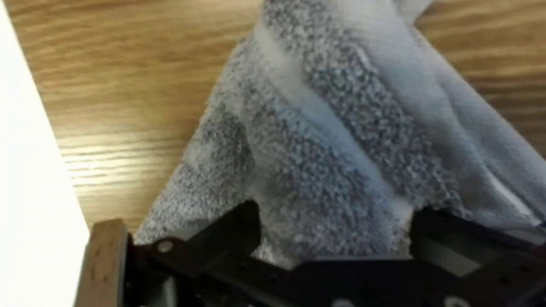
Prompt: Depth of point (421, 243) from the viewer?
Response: approx. 11.9 cm

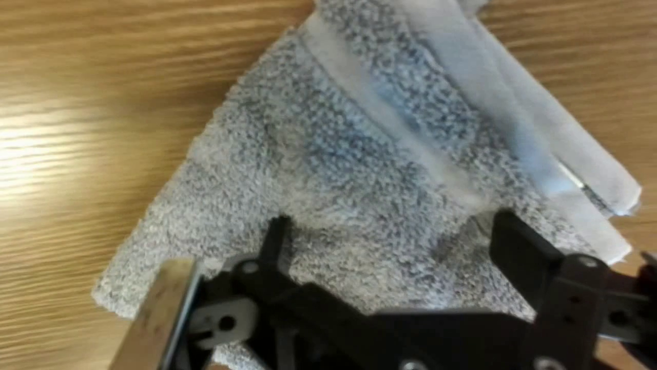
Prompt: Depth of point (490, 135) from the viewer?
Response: approx. 13.5 cm

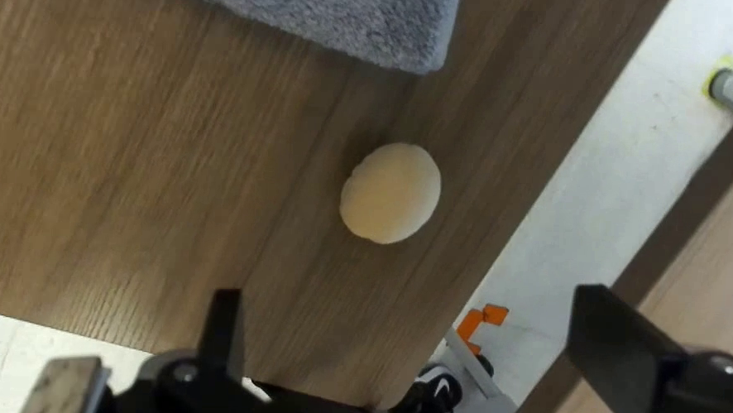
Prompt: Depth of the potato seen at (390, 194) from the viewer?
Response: approx. 30.7 cm

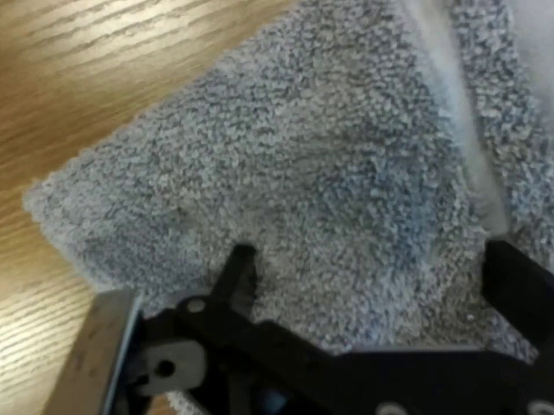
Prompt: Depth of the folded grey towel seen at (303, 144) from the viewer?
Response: approx. 14.4 cm

